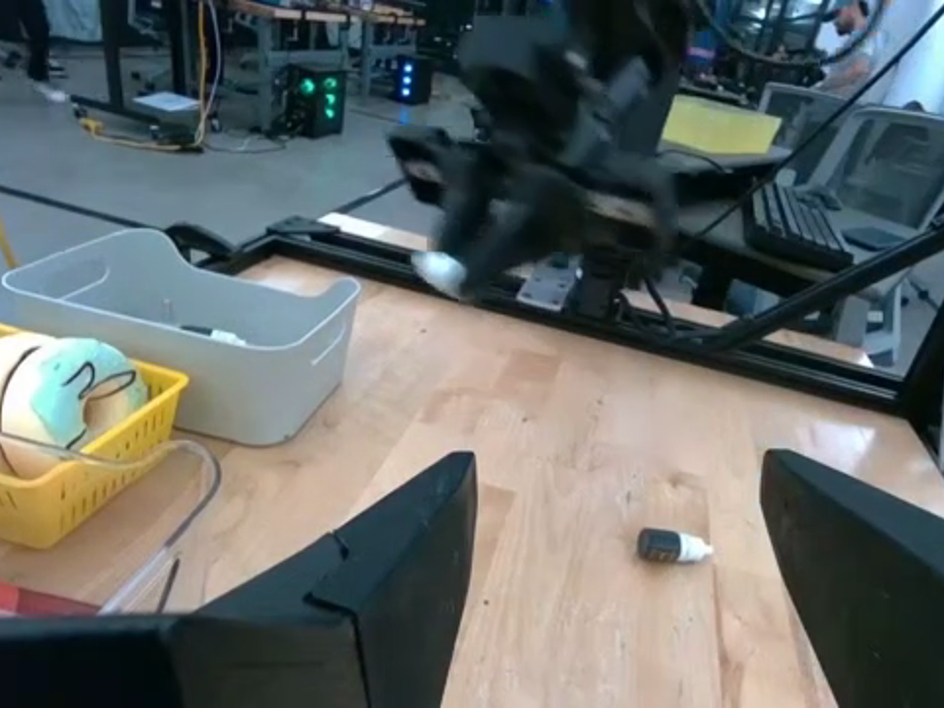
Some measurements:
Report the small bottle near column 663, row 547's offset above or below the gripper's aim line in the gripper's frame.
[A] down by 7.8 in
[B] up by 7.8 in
[A] down by 7.8 in
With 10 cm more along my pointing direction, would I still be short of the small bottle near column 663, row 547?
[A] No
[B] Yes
[B] Yes
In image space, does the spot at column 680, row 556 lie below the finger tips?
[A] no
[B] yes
[B] yes
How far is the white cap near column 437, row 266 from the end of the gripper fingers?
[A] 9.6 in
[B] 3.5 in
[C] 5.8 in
[A] 9.6 in
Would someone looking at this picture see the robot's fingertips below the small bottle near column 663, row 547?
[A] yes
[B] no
[B] no
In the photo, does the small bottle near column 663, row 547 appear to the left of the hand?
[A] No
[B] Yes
[A] No
